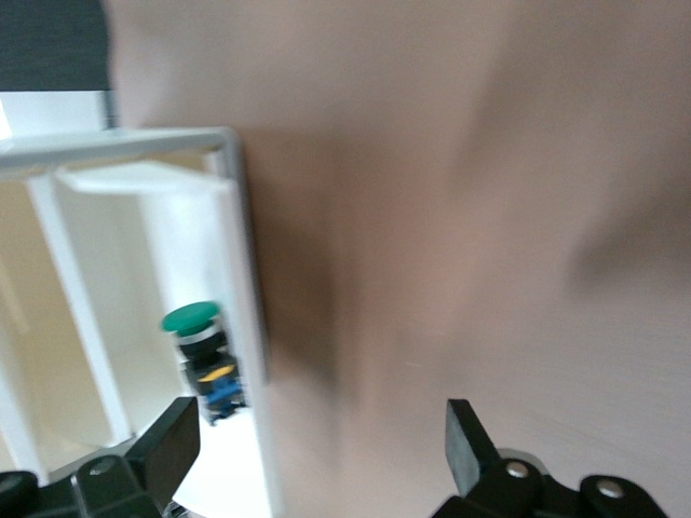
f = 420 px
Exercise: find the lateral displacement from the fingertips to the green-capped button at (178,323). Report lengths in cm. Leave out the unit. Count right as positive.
-14.9

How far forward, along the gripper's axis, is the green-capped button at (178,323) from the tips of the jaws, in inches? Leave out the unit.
8.8

